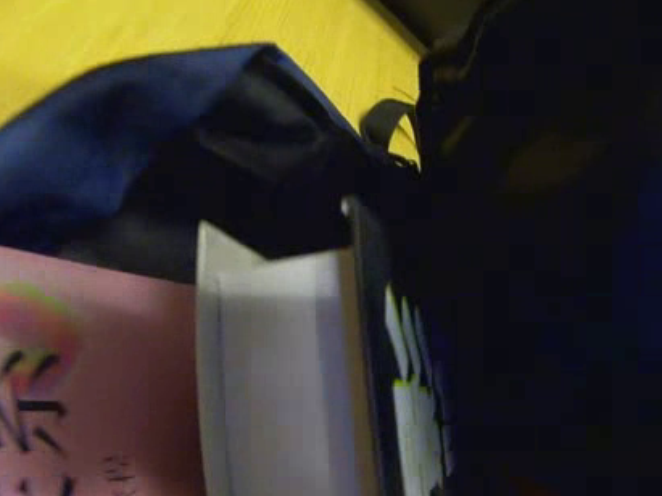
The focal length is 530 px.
Guess how far the point at [160, 76] is from the lens. Measure in cm. Tell me briefly.
Answer:
About 12.9 centimetres from the camera.
The point at [332, 62] from the point at [160, 76], distance? Measure in cm. Tell me briefly.
Answer:
It comes to 23.1 centimetres.
Tell me the distance from the camera to the point at [390, 7]. Measure in cm. Tell me briefly.
Answer:
Around 40.1 centimetres.
